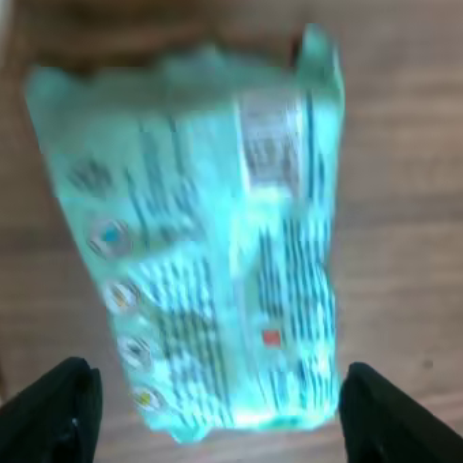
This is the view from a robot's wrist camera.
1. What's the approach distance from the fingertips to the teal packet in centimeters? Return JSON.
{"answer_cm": 2.9}
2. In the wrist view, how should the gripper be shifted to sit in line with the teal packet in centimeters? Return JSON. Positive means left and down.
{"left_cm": 0.3, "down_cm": -1.8}
